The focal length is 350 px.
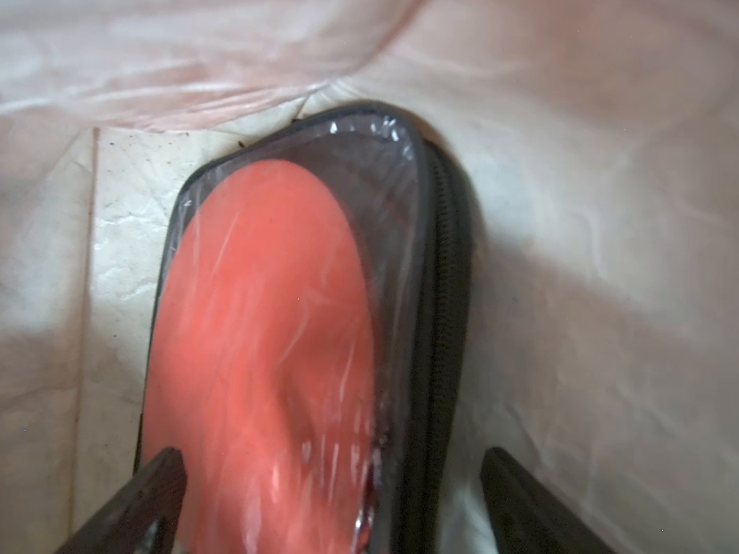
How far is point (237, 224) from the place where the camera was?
5.31 inches

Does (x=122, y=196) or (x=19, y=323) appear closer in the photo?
(x=19, y=323)

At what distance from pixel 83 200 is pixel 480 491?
0.228m

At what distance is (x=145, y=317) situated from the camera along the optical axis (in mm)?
183

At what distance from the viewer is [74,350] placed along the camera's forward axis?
0.575ft

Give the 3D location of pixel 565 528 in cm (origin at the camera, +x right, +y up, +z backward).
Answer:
(3.7, -4.5, -7.4)

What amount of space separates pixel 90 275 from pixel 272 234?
0.133m

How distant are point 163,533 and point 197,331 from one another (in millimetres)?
71

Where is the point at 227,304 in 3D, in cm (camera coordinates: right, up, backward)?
(-5.6, -1.0, -13.2)

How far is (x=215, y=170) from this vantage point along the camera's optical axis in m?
0.144

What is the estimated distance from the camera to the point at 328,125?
0.127 metres

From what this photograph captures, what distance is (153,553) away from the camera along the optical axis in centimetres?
7.7

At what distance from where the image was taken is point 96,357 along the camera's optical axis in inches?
7.07

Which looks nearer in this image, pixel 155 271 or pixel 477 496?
pixel 477 496

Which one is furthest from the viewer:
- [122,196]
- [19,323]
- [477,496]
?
[122,196]

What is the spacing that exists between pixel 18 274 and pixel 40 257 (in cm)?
1.2

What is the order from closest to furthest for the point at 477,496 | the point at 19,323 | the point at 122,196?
1. the point at 477,496
2. the point at 19,323
3. the point at 122,196

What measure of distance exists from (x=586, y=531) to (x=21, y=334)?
0.225 metres

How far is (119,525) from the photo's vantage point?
63 millimetres

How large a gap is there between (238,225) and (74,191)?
119mm

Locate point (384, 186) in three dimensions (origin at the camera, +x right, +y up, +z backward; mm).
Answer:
(4, 28, -118)

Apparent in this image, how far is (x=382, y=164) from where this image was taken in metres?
0.119
